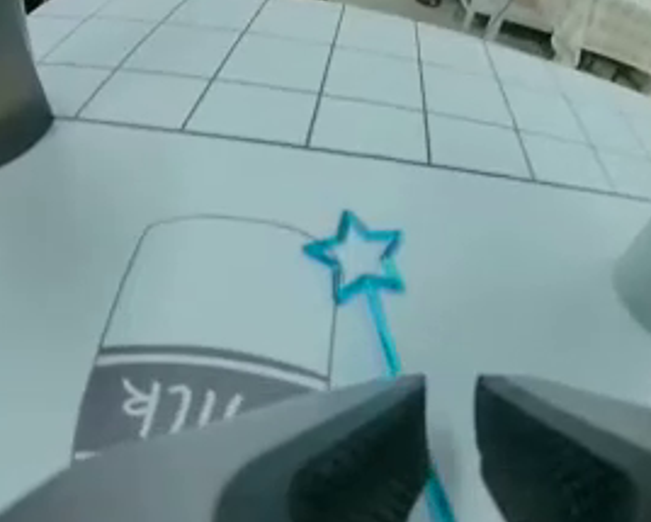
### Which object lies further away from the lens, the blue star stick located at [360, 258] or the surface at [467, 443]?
the blue star stick located at [360, 258]

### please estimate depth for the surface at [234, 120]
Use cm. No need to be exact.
20 centimetres

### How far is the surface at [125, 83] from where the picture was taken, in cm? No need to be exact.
21 centimetres

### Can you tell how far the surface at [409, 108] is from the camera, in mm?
217 millimetres

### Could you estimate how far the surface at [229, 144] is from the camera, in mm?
190 millimetres

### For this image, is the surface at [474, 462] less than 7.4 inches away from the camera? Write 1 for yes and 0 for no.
1

